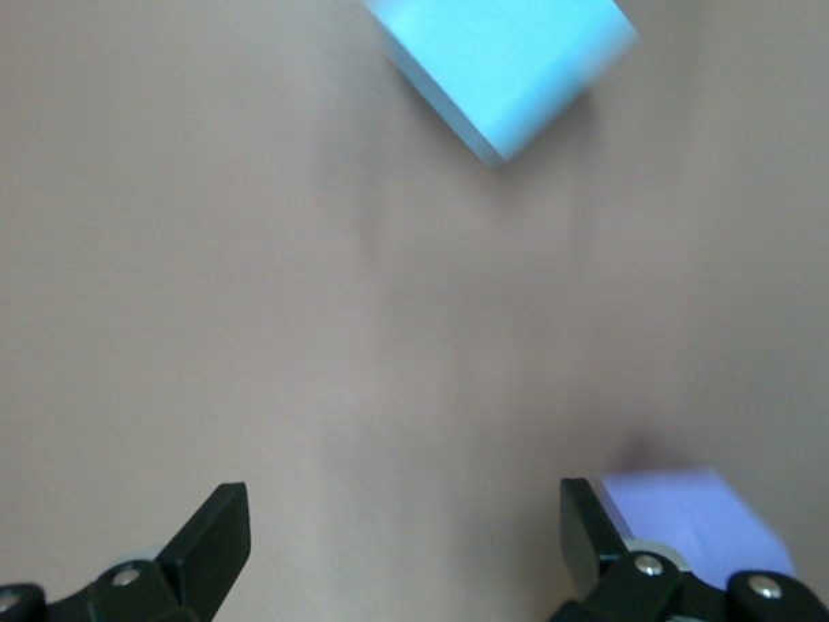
- Is the light blue block near (498, 45) positioned less than 36 centimeters from the arm's fingertips? (yes/no)
= yes
